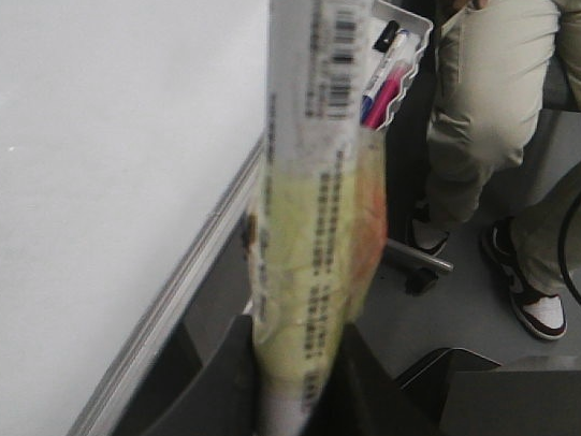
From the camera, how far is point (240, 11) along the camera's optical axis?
327 millimetres

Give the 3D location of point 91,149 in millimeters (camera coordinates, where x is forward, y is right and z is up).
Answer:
(258, -96, 33)

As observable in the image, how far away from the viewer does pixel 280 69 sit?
80 mm

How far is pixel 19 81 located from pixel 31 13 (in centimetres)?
3.2

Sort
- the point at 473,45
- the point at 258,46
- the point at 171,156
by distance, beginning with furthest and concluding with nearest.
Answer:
the point at 473,45
the point at 258,46
the point at 171,156

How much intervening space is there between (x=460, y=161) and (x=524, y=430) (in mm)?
411

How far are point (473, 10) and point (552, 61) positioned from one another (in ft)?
0.68

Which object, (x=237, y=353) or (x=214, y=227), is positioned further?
(x=214, y=227)

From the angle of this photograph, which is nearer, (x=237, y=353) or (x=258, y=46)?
(x=237, y=353)

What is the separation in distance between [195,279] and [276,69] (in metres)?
0.23

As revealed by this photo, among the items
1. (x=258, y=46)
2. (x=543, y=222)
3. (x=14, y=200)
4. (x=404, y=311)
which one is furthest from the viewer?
(x=404, y=311)

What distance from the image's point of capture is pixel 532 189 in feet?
4.41

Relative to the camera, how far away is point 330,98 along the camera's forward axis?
0.08 metres

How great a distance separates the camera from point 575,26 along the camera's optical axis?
35.53 inches

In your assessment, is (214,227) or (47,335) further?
(214,227)

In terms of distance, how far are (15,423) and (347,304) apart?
19.7 centimetres

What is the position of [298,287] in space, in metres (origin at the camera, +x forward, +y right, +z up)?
(0.092, 0.001, -0.012)

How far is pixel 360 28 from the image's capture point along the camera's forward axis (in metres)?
0.08

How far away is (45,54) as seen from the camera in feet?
0.80

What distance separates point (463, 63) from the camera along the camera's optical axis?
825 millimetres

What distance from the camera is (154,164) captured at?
0.28 meters

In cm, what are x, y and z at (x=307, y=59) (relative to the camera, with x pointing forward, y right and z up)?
(7.8, 0.3, 2.3)

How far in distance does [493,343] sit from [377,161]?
1.17 meters
